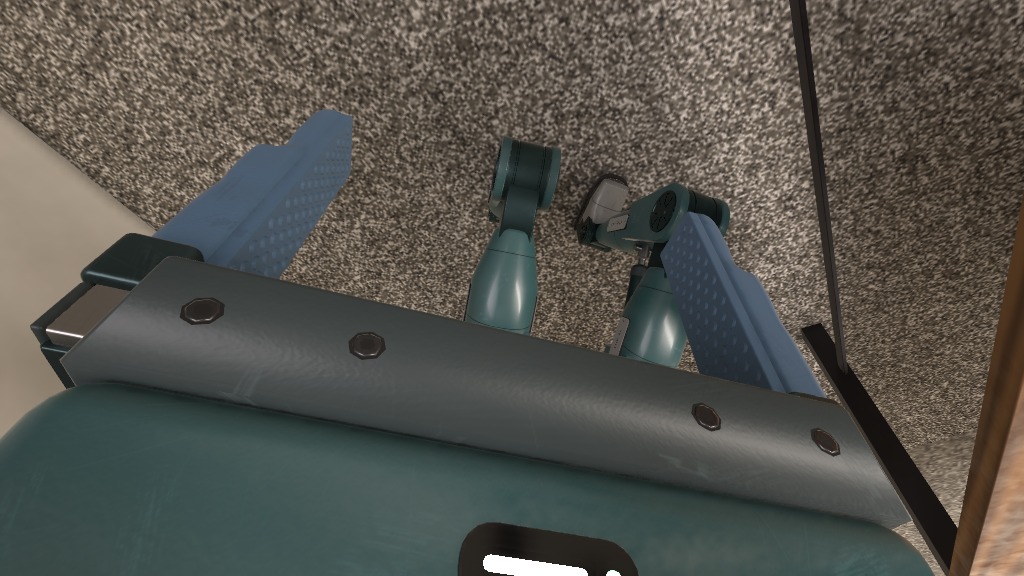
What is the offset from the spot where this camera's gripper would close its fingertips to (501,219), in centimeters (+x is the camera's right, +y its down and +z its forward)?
(-2.0, -7.6, 55.3)

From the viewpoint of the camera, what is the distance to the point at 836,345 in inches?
49.86

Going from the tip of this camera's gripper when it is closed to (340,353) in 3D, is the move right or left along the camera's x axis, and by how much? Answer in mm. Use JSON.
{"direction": "left", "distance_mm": 25}

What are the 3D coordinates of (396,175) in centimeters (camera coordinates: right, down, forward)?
(-30.7, -29.9, 118.6)

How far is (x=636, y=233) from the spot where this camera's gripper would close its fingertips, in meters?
0.73

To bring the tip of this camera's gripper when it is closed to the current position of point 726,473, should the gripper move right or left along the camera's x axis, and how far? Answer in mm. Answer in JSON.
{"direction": "right", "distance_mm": 26}

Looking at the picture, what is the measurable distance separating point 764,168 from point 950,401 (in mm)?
1406

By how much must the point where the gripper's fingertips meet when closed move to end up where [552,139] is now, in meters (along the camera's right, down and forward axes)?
(0.097, -0.335, 0.954)

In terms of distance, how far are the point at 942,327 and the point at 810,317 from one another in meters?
0.44

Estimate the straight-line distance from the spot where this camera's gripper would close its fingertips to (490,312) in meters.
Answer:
0.54

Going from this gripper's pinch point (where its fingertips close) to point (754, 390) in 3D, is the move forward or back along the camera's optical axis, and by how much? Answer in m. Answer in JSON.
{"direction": "back", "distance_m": 0.075}

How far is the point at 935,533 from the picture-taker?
3.287 ft

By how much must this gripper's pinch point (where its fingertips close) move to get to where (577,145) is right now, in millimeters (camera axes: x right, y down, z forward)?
(160, -322, 961)

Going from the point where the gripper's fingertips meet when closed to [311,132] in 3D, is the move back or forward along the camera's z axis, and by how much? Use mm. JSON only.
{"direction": "back", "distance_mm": 29}

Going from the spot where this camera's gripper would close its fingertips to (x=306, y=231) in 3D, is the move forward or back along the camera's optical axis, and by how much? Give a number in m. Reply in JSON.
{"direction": "back", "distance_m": 0.033}

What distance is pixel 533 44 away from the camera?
96.6 centimetres

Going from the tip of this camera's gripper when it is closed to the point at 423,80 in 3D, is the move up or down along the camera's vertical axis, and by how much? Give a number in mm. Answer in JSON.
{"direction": "up", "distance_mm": 444}

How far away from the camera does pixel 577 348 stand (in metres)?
0.07

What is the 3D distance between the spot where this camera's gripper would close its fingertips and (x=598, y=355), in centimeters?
9.0

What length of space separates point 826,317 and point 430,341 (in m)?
1.74
